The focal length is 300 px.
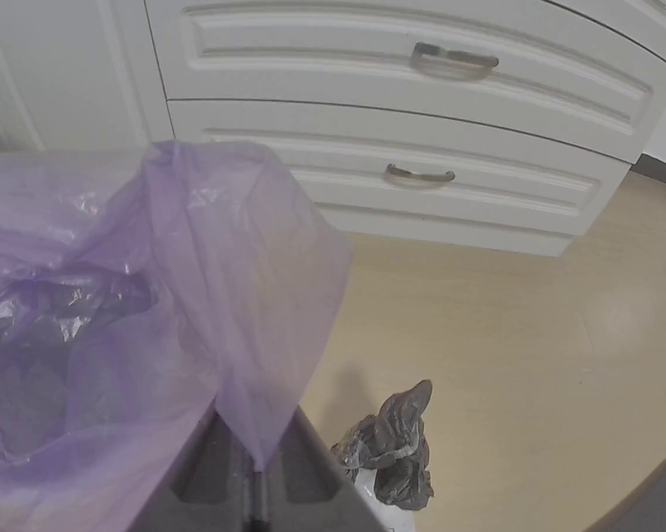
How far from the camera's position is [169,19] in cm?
27.3

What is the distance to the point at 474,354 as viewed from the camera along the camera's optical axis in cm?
48.9

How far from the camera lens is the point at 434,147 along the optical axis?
44.0 cm

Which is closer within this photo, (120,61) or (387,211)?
(120,61)

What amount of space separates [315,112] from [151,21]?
0.261 metres

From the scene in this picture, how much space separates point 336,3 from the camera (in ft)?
0.922

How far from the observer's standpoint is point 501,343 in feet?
1.665

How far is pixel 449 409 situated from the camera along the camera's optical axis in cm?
43.0

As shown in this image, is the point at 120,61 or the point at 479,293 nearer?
the point at 120,61

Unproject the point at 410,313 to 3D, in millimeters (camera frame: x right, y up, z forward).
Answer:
(129, -79, 521)

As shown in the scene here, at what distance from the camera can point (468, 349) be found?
0.494 meters

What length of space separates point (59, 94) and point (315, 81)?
1.472ft

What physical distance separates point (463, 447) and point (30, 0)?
0.910m

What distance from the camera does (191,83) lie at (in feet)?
1.147

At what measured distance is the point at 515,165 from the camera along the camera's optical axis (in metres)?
0.456

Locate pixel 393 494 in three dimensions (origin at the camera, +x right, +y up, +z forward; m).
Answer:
(0.063, -0.198, 0.242)

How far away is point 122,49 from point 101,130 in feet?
0.562

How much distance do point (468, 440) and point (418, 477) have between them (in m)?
0.212

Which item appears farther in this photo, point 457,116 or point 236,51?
point 457,116

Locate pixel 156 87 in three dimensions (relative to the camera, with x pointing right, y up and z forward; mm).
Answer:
(-249, 264, 350)

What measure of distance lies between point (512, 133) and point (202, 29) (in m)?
0.455
